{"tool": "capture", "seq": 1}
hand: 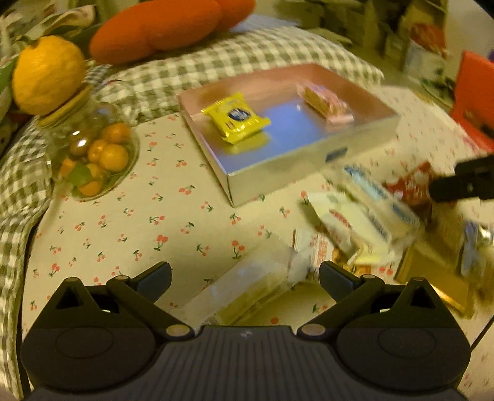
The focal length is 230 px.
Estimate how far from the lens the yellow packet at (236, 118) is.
Roughly 274 millimetres.
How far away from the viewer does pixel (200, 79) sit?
Its depth is about 325 millimetres.
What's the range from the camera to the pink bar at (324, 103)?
Somewhere near 284 millimetres.
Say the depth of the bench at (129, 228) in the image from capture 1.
Roughly 224 millimetres from the viewpoint.
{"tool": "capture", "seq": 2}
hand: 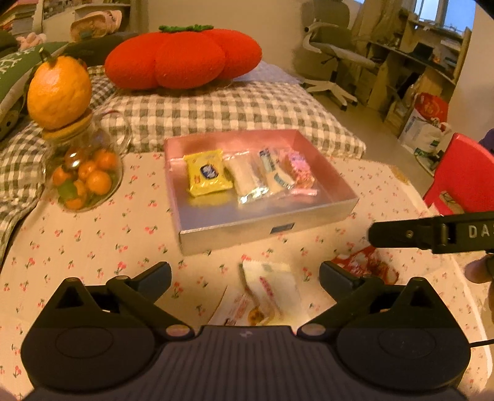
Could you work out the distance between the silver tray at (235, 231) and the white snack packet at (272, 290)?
Approximately 76 millimetres.
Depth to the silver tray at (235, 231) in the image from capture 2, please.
I'd estimate 255 millimetres.
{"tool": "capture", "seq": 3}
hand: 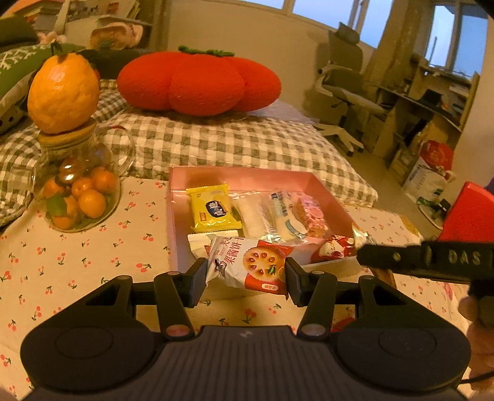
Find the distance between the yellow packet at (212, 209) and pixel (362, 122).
Best guess: 2395 millimetres.
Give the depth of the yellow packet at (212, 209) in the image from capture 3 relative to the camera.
299 millimetres or so.
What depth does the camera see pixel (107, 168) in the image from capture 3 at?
Looks like 275 millimetres.
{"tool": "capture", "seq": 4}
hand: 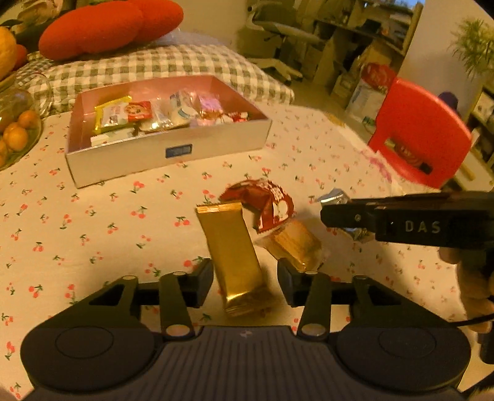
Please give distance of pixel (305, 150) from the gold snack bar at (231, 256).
Close to 230 millimetres.
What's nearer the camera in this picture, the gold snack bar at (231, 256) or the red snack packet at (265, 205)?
That's the gold snack bar.
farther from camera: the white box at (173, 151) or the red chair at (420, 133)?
The more distant is the red chair.
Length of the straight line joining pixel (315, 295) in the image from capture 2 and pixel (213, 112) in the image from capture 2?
About 344 millimetres.
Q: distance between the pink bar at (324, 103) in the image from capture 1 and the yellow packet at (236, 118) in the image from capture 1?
It comes to 128 millimetres.
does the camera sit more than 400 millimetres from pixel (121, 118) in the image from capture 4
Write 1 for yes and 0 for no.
0
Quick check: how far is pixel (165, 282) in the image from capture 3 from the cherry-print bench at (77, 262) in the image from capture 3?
Around 201 millimetres.
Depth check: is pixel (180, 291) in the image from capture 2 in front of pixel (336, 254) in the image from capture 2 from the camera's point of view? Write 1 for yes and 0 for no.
1
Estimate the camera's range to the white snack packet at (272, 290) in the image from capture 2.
226 millimetres.
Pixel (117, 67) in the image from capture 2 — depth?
The depth is 320 millimetres.
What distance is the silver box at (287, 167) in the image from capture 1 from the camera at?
212 millimetres from the camera.
